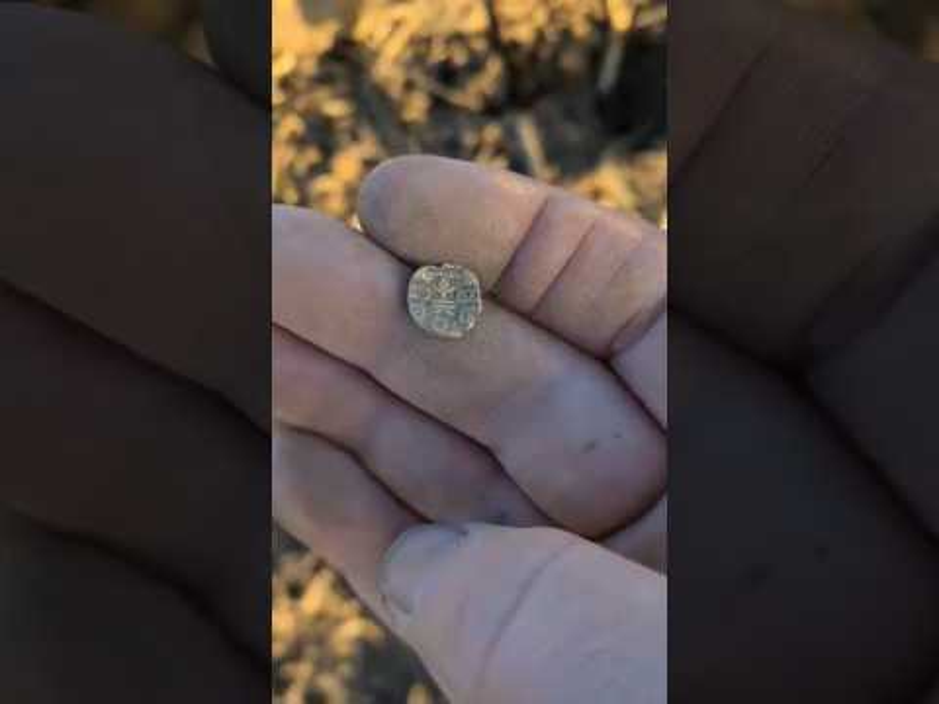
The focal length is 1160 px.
(1) the depth at the small round coin near (x=445, y=300) in millimetres?
Solution: The small round coin near (x=445, y=300) sits about 169 mm away.
(2) How wide does the small round coin near (x=445, y=300) measure in millimetres?
Solution: About 12 mm across.
